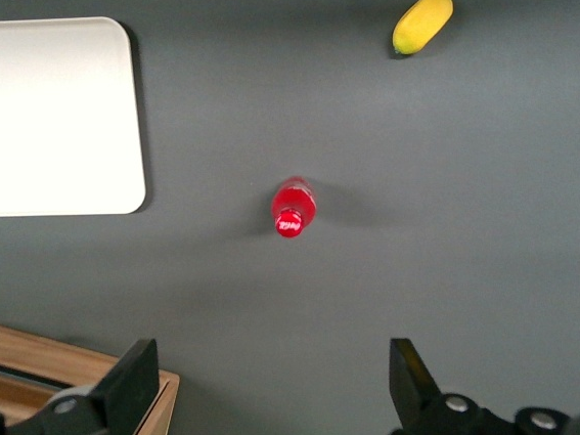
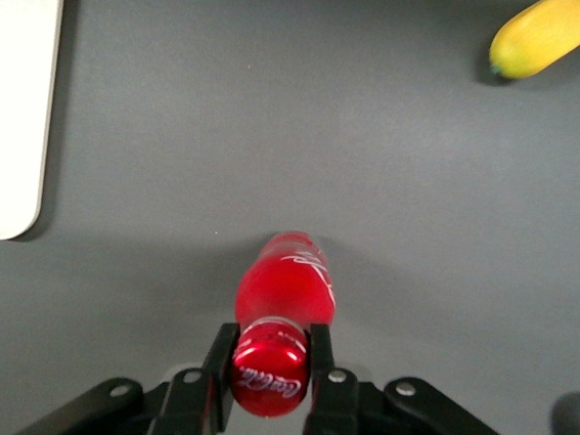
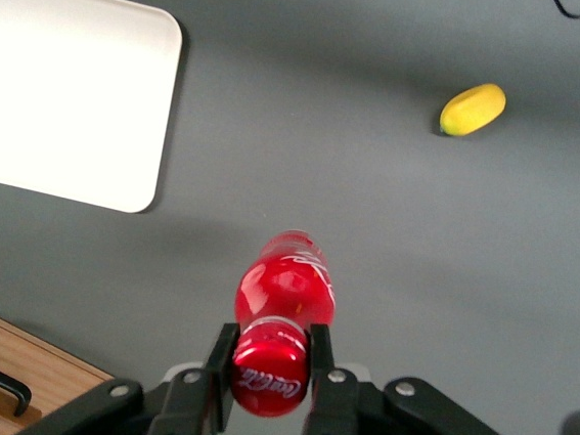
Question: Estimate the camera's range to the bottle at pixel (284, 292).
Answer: around 17.2 cm

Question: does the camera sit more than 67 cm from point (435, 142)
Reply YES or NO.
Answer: NO

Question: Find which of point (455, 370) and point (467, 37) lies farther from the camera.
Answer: point (455, 370)

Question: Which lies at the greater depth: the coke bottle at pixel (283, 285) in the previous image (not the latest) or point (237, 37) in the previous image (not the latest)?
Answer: point (237, 37) in the previous image (not the latest)

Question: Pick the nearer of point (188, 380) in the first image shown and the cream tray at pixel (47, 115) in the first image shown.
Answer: the cream tray at pixel (47, 115) in the first image shown

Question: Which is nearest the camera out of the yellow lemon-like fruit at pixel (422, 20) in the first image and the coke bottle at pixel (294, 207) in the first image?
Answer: the coke bottle

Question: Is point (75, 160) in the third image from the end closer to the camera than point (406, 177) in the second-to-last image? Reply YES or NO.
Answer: NO

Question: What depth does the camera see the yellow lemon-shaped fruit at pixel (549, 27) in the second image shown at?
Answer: around 27.4 cm

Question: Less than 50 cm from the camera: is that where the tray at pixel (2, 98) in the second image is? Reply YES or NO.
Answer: YES

